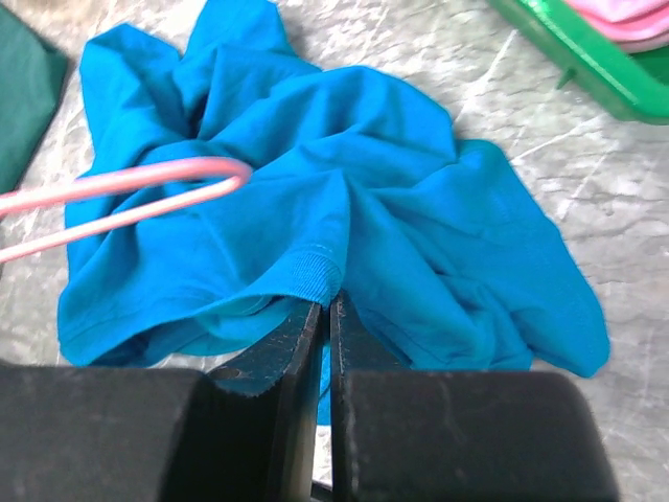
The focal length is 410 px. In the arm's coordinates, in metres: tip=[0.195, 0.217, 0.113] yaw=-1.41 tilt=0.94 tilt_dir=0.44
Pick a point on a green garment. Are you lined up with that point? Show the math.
Green garment: at (33, 68)
Where the gripper would land if it went straight down: (397, 281)
Error right in the picture: about -0.297 m
Error up in the picture: about 0.168 m
Picture right, in the arm's axes = (cos(yaw), sin(yaw)) = (cos(-1.41), sin(-1.41)) = (0.160, -0.987)
Picture up, in the arm's axes = (-sin(yaw), cos(yaw)) = (0.987, 0.160)
Move = error right * picture right + error up * picture up = -0.297 * (0.160, -0.987) + 0.168 * (0.987, 0.160) = (0.118, 0.320) m
New position = tip + move = (0.195, 0.217) + (0.118, 0.320) = (0.313, 0.537) m
Distance to move = sqrt(0.118^2 + 0.320^2) = 0.341 m
Lined up (within 0.02 m)? 0.341 >= 0.02, so no
